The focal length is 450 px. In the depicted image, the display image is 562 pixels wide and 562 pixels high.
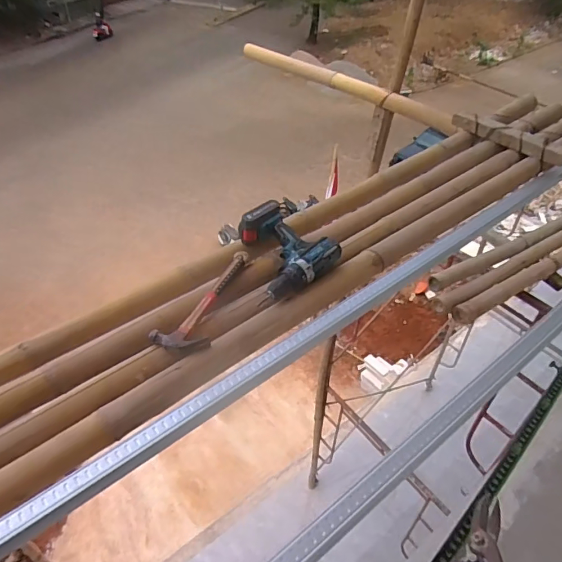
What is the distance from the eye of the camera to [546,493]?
1.459 m

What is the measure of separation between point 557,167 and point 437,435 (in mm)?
983

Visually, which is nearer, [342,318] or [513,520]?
[342,318]

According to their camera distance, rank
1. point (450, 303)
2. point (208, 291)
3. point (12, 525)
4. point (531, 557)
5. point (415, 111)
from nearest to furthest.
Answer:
point (12, 525) → point (208, 291) → point (531, 557) → point (450, 303) → point (415, 111)

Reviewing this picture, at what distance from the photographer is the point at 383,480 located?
0.661 m

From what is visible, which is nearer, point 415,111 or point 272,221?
point 272,221

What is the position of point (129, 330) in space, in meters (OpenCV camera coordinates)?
(-0.284, 0.094, 0.841)

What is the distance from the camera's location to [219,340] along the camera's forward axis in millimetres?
816

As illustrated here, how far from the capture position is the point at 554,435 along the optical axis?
5.211 ft

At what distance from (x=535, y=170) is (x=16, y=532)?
4.767ft

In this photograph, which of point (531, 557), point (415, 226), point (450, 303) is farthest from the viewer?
point (450, 303)

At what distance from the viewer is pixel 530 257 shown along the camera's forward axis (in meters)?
1.921

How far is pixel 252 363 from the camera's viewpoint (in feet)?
2.629

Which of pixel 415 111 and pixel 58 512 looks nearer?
pixel 58 512

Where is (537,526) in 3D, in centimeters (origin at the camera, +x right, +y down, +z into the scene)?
(78.7, 75.4, 137.5)

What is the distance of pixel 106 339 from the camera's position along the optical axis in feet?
2.697

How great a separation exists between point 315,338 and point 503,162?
3.016 feet

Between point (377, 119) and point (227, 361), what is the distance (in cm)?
145.7

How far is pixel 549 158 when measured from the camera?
1303 mm

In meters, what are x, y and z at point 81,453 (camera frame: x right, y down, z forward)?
(-0.317, 0.274, 0.713)

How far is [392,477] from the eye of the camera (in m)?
0.666

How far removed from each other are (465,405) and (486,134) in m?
0.987

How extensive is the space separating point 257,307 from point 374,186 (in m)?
0.584
